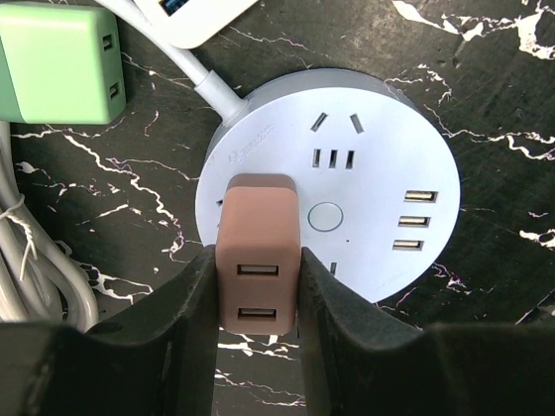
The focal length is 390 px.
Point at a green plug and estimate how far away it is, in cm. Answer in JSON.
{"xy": [47, 59], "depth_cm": 13.2}
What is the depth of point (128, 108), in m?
0.168
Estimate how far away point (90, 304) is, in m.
0.206
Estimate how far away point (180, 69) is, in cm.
15.9
